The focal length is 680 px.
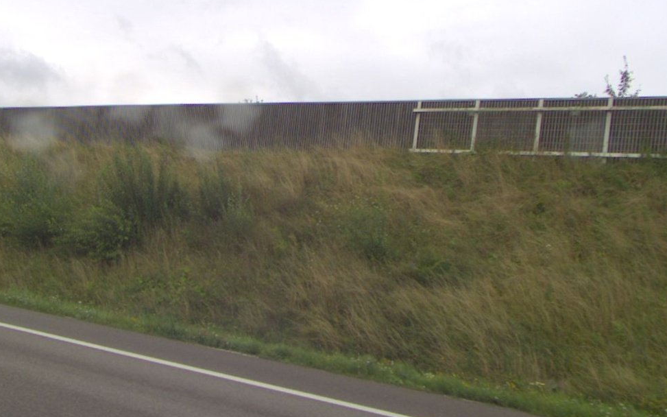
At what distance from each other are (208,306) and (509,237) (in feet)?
27.8

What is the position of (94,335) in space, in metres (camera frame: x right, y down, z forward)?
(-4.59, 2.32, 12.39)

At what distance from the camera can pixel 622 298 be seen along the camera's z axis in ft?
53.9

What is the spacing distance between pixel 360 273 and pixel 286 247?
266cm

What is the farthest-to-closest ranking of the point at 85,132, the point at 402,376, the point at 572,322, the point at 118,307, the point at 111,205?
the point at 85,132, the point at 111,205, the point at 118,307, the point at 572,322, the point at 402,376

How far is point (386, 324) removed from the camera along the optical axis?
16.0 meters

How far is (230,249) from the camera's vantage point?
2039 cm

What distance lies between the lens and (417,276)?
1785 centimetres

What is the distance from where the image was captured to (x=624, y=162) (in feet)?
71.6

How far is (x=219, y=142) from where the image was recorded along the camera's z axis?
96.6 ft

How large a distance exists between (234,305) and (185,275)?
108 inches

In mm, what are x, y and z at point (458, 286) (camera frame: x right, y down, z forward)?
(3056, 1908, 17529)

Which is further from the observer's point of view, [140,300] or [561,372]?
[140,300]

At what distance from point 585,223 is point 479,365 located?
255 inches

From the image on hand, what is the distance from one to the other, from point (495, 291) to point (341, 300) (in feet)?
12.2

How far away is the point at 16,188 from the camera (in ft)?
84.5

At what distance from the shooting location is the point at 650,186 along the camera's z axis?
66.3ft

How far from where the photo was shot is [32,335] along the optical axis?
1090cm

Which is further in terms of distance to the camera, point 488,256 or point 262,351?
point 488,256

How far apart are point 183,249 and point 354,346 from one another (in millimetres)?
7482

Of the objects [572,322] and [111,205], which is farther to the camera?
[111,205]

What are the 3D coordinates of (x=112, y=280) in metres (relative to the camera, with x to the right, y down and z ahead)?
(-6.73, 2.06, 19.78)

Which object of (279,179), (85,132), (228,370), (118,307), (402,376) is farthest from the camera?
(85,132)
